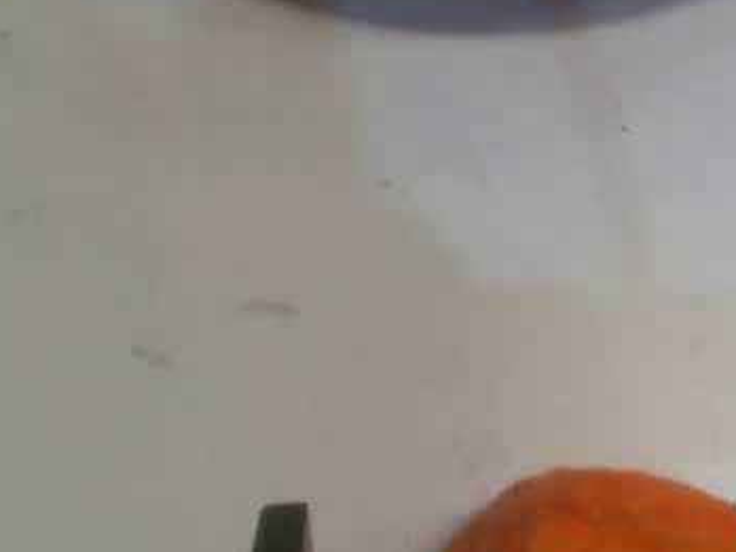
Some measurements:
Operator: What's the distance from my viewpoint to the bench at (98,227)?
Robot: 10.1 inches
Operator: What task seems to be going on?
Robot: It isn't clear, though the gripper may be about to pick something up from the surface.
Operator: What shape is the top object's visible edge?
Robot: It is a smooth, shallow curve, like part of a circle or oval.
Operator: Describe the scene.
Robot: A pale, scuffed surface fills most of the view, with a brighter patch of light at the upper right. A rounded orange object is partly visible at the bottom right, and the curved edge of a bluish-purple object shows at the top. A small dark tip, probably part of the gripper, pokes in at the bottom.
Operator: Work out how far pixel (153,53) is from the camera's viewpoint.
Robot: 10.7 inches
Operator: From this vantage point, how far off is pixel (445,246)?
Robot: 10.3 inches
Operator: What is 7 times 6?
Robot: It's 42.
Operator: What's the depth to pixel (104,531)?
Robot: 9.4 inches
